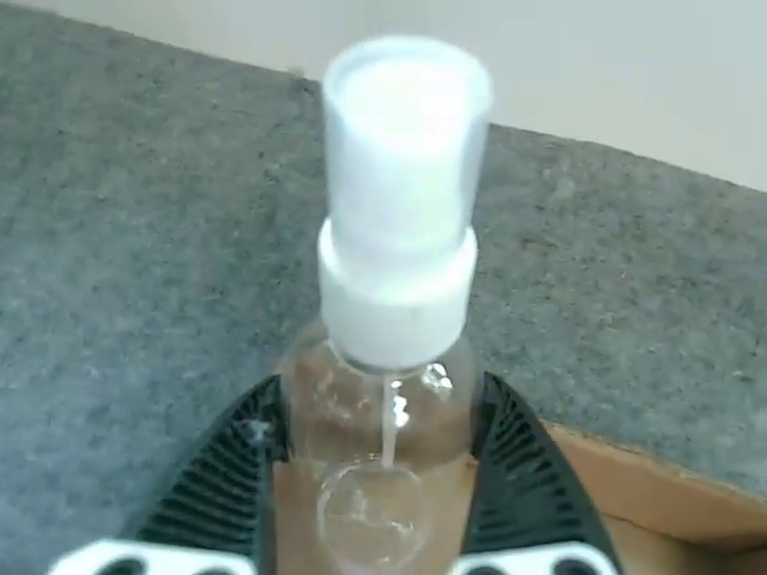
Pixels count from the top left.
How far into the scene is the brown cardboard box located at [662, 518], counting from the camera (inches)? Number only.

6.4

